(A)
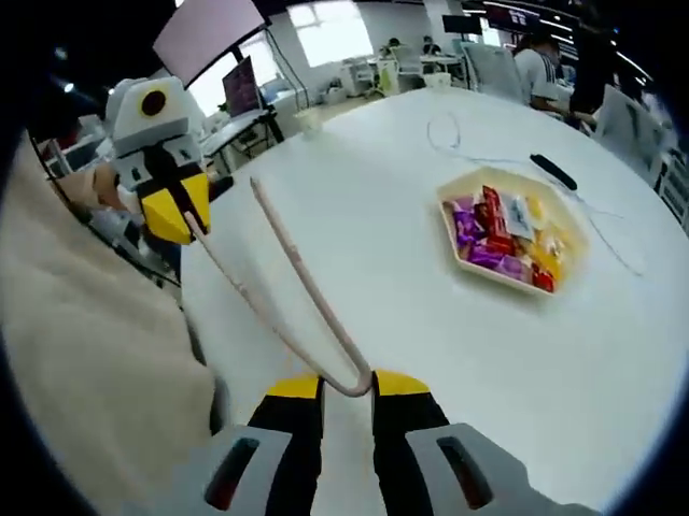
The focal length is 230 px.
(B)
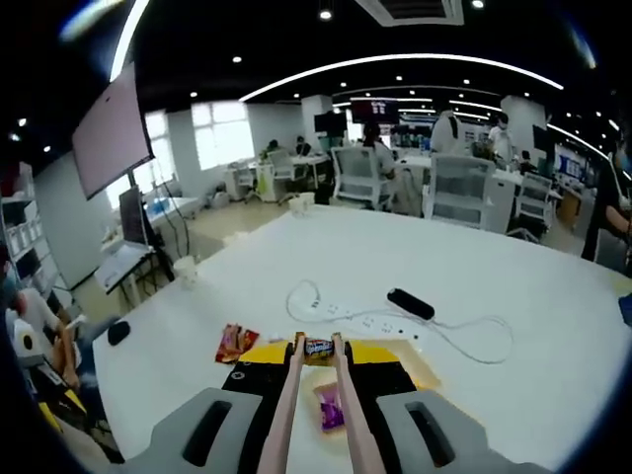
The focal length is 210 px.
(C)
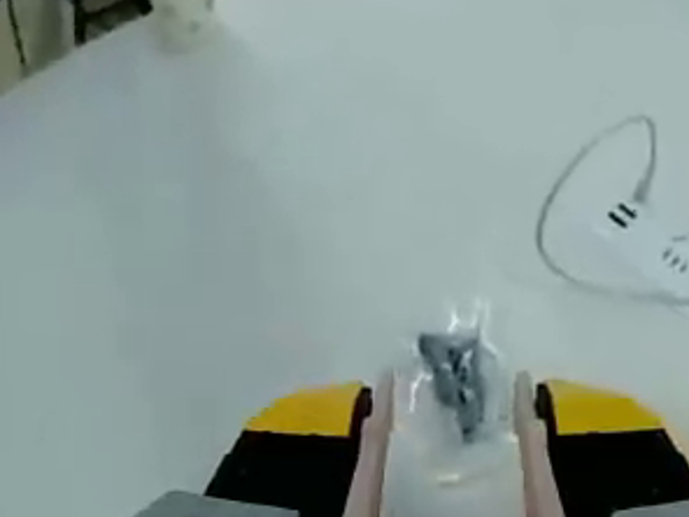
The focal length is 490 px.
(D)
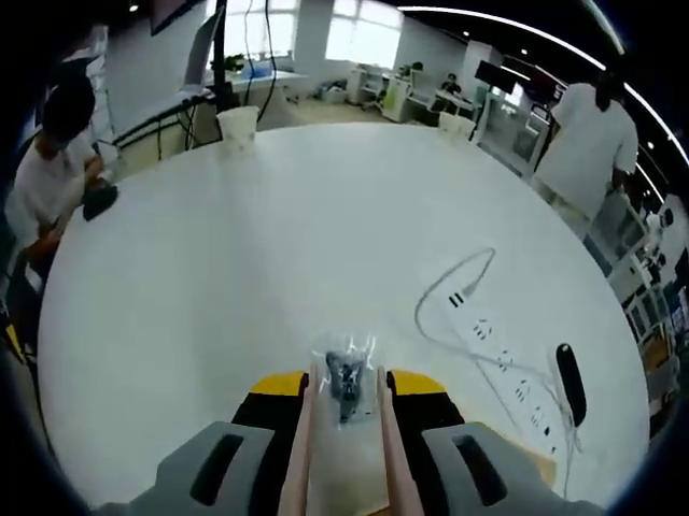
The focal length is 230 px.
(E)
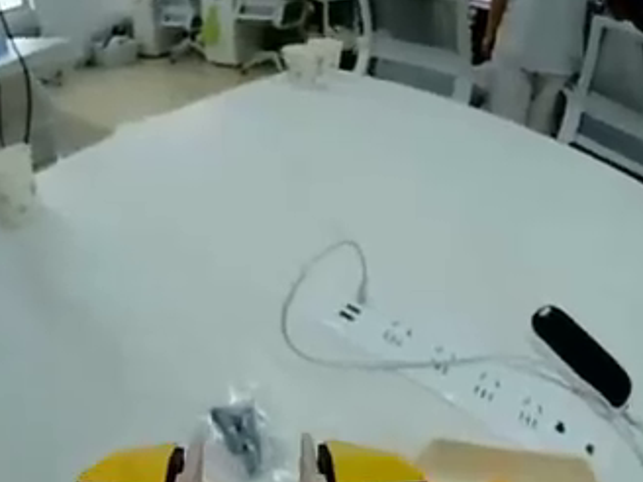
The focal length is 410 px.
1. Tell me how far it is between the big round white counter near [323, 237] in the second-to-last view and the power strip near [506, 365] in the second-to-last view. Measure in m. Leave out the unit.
0.237
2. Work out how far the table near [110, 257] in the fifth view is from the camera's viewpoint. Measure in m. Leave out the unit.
0.372
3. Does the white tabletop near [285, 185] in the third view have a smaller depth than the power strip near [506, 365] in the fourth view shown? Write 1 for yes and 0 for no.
0
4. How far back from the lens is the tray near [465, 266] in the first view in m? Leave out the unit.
0.208
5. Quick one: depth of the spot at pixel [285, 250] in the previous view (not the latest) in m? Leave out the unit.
0.223
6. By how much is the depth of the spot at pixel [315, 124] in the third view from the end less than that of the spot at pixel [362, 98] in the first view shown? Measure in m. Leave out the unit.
3.261
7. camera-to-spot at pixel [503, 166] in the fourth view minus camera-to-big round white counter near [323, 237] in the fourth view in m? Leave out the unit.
0.312
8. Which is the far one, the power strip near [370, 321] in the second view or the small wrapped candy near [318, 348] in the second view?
power strip
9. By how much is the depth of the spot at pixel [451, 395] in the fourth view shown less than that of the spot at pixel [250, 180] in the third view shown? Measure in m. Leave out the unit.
0.158
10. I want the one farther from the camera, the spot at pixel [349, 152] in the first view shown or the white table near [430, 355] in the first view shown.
spot at pixel [349, 152] in the first view shown
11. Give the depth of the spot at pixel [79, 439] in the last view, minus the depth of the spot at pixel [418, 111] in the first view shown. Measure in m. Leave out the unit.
-0.324
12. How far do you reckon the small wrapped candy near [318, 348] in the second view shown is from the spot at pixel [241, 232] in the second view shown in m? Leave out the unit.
2.989
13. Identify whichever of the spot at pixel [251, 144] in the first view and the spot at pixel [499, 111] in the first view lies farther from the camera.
spot at pixel [251, 144] in the first view
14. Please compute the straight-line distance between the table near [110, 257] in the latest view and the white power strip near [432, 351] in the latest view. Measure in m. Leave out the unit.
0.309
